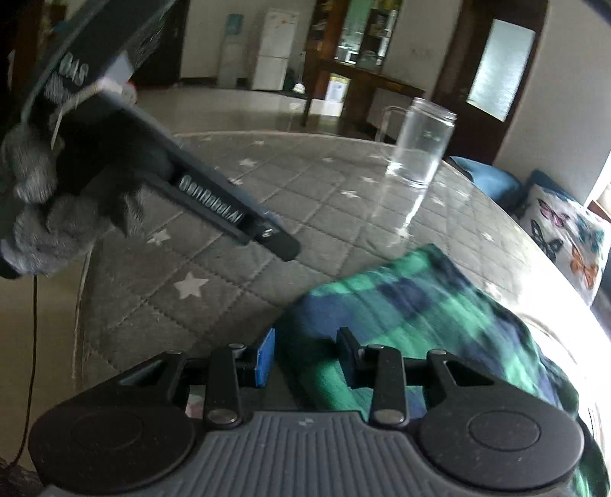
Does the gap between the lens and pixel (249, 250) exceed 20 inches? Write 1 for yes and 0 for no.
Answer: 0
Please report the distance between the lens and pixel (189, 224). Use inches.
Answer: about 10.3 inches
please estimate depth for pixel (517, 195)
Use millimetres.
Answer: about 1412 millimetres
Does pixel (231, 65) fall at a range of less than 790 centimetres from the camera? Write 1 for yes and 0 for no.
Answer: 1
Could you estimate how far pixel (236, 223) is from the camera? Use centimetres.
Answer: about 13.3 centimetres
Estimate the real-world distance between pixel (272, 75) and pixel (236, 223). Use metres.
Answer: about 4.772 metres
